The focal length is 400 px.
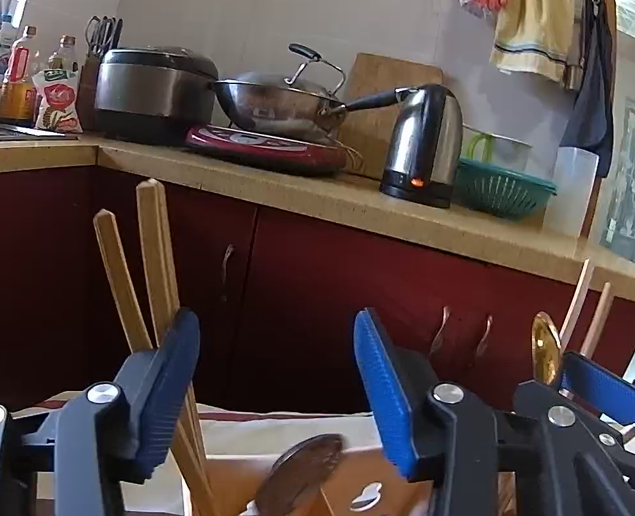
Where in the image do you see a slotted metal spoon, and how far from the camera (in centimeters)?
[297, 474], 13.5 centimeters

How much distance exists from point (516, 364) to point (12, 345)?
86.3 centimetres

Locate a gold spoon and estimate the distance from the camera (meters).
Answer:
[545,345], 0.154 meters

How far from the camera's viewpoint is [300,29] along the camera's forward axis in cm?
104.8

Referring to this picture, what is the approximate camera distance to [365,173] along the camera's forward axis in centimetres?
102.6

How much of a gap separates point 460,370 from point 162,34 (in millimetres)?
1347

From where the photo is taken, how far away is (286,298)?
2.074ft

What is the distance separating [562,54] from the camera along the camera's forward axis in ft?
2.723

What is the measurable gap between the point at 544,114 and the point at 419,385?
1158mm

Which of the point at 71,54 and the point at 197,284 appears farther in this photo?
the point at 71,54

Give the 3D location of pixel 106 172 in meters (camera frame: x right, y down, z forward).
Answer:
(-0.396, -0.156, 0.655)

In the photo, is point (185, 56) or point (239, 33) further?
point (239, 33)

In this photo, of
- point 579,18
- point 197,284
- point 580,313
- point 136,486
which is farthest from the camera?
point 579,18

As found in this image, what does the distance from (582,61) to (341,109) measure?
76.1 cm

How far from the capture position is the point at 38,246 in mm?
563

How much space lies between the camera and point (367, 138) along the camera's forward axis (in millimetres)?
1018

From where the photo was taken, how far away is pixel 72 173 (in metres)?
0.599

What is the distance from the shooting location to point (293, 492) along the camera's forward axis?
0.140 meters

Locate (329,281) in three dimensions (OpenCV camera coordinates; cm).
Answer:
(1.8, 3.6, 60.7)
